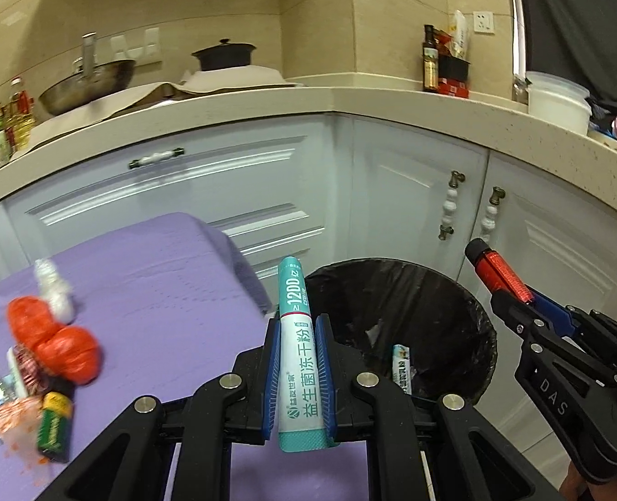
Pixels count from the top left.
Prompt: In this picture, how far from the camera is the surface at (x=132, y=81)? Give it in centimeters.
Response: Roughly 74.9 centimeters

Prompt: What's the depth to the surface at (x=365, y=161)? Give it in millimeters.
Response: Roughly 603 millimeters

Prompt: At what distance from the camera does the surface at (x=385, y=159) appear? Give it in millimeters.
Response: Roughly 543 millimeters

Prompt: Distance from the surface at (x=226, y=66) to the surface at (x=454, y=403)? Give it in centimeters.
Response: Roughly 87.6 centimeters

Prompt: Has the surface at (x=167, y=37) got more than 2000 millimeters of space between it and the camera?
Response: No

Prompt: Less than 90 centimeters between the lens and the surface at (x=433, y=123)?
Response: Yes

